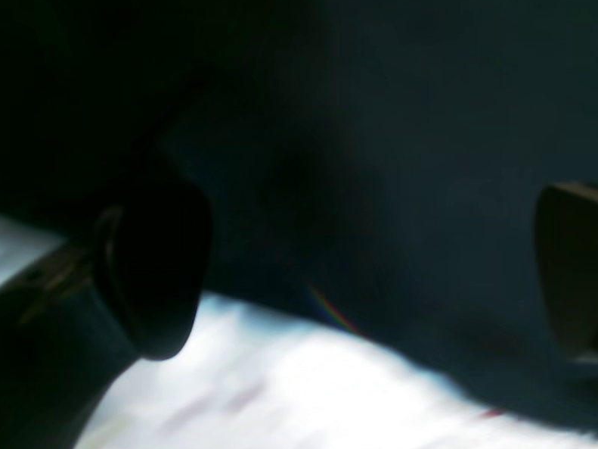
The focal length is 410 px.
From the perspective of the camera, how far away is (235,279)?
0.165m

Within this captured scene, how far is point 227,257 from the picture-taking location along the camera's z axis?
0.536ft

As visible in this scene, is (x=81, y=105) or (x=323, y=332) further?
(x=323, y=332)

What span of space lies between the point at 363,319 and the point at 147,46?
0.132m

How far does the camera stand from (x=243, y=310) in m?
0.168

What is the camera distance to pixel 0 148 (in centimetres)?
13.9

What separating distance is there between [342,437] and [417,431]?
0.139 feet

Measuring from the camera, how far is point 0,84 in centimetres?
13.7

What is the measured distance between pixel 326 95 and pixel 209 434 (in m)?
0.139

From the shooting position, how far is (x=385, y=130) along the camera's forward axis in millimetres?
155

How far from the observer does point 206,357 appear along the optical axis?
0.166m

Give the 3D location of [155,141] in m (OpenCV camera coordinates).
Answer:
(-0.046, -0.027, 0.149)

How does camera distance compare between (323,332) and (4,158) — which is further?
(323,332)

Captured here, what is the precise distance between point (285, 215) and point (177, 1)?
8.0cm

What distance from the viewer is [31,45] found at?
13.8cm

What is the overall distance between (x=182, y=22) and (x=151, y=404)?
135 mm

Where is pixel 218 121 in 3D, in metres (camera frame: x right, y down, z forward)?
(-0.027, -0.036, 0.156)

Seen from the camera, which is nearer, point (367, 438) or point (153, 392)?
point (153, 392)

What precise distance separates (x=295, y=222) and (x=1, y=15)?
0.106 metres

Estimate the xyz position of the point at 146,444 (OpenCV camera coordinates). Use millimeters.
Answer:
(-55, 81, 162)

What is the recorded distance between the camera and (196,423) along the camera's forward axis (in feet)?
0.550
